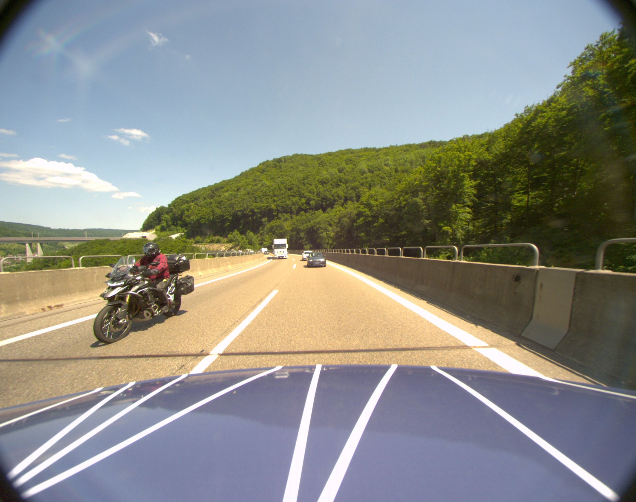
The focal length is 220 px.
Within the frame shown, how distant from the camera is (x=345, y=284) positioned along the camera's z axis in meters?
9.67

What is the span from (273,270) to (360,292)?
476 inches

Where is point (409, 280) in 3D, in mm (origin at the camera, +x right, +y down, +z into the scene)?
(3316, 996, 8231)

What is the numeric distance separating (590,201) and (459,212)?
19718 millimetres

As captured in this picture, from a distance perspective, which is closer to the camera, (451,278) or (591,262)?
(451,278)

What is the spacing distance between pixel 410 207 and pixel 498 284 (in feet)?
197

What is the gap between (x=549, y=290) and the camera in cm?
332

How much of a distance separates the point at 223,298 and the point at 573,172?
72.5 meters

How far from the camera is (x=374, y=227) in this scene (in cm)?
7809

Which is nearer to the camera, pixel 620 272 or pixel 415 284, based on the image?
pixel 415 284

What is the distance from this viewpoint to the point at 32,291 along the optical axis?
6104 mm

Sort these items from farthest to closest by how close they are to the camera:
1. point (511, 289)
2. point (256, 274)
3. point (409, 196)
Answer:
point (409, 196)
point (256, 274)
point (511, 289)

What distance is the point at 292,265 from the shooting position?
24.6 meters

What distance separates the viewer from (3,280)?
5583 mm

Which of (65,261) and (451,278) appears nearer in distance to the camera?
(451,278)

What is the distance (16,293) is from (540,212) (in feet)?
239

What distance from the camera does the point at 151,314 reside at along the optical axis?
4.46 meters

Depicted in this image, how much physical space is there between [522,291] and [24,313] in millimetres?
11337

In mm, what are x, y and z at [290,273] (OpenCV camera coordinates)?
(-2124, 1476, 16392)

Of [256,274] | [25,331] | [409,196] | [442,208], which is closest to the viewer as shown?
[25,331]

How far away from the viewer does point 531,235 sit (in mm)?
45153

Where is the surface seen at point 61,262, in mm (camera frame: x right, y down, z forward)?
(-7930, 273, 6878)

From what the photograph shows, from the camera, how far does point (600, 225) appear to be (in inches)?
1639
